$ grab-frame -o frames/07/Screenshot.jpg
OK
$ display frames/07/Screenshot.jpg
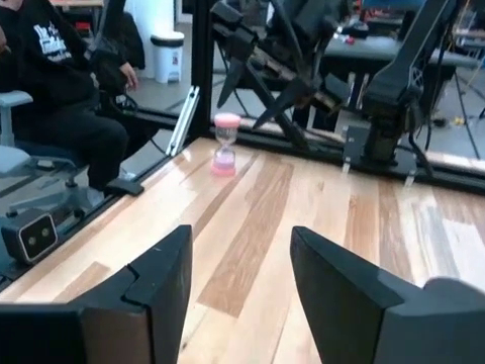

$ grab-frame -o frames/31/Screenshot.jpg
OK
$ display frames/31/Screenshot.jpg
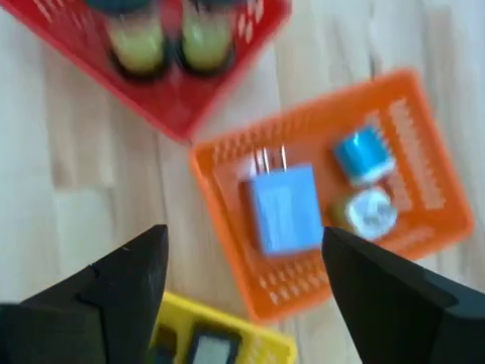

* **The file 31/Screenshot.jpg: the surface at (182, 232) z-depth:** 0.241m
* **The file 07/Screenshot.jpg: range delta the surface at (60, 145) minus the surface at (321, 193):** 0.682m
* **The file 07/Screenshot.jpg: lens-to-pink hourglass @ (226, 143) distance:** 0.558m
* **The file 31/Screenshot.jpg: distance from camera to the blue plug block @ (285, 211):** 0.225m
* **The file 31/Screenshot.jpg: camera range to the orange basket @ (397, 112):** 0.230m
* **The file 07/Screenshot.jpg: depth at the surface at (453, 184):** 0.605m
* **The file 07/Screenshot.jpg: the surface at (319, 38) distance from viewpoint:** 0.357m
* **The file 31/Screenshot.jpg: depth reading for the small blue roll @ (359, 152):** 0.234m
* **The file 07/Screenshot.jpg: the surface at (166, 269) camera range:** 0.072m
